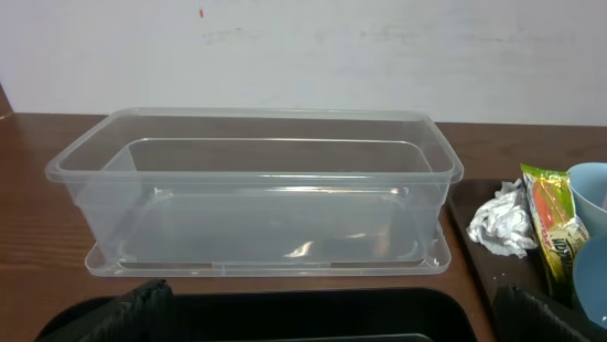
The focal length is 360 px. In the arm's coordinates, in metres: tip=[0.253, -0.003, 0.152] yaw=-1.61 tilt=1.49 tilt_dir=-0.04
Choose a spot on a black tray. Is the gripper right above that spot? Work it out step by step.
Black tray: pixel (310, 328)
Spot straight below the gripper: below the image
Offset right in the image ≈ -0.013 m
Offset up in the image ≈ 0.103 m
Image right, in the arm's axes = (cos(yaw), sin(yaw)) = (cos(-1.61), sin(-1.61)) = (-0.039, -0.999)
Image up, in the arm's axes = (-sin(yaw), cos(yaw)) = (0.999, -0.039)
Move = offset right × image right + offset up × image up = -0.013 × (-0.039, -0.999) + 0.103 × (0.999, -0.039) = (0.103, 0.009) m
New position = tip + move = (0.253, -0.003) + (0.103, 0.009) = (0.356, 0.006) m
Distance to move = √(0.103² + 0.009²) = 0.103 m
Lined up (within 0.02 m)? 0.103 ≥ 0.02, so no
